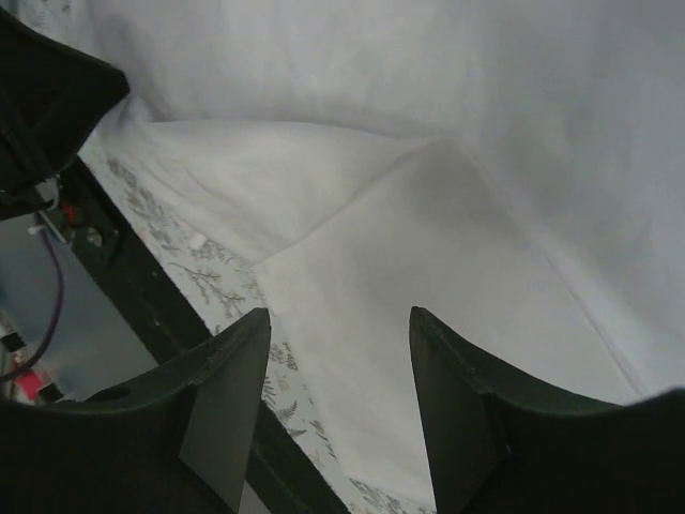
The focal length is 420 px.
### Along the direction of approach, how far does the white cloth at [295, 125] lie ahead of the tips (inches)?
4.4 inches

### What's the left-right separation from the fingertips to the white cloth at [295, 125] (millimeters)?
23 millimeters left

